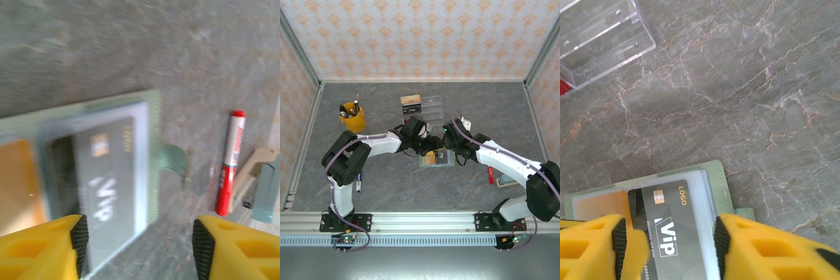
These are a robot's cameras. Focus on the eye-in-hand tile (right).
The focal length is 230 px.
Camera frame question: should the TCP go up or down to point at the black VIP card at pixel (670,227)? down
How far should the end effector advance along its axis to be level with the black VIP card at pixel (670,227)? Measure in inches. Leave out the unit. 2.7
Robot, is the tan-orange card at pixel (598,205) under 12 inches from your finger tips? yes
